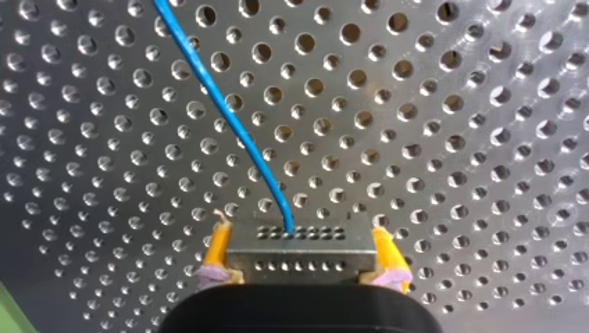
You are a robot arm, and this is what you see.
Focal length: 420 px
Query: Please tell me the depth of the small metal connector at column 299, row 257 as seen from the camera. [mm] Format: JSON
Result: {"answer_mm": 114}
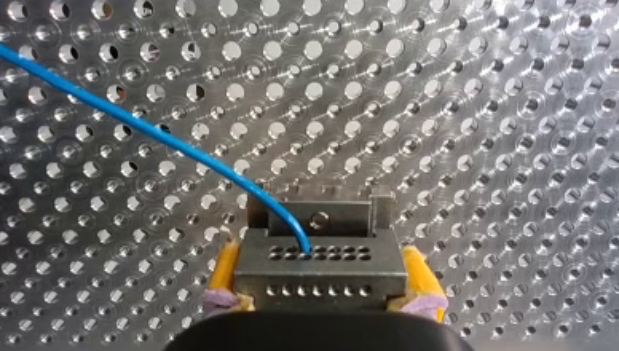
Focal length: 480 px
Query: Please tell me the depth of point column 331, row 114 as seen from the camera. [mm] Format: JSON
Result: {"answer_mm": 248}
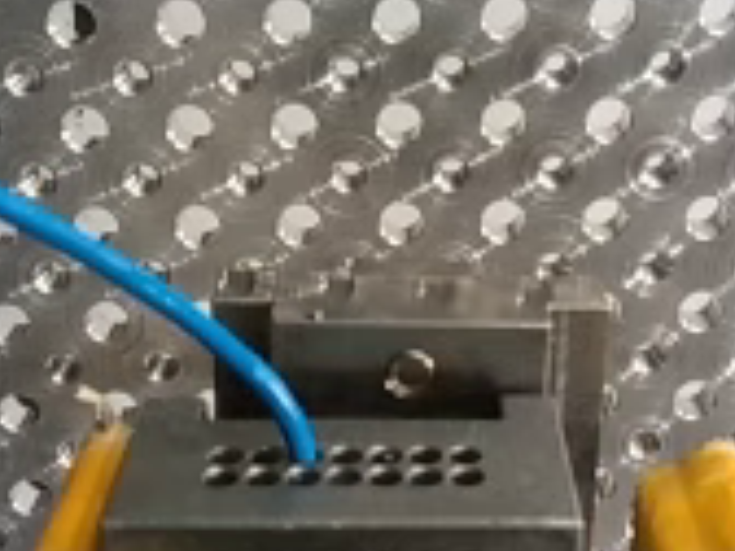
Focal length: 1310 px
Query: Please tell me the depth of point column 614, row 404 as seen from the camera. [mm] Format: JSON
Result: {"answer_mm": 271}
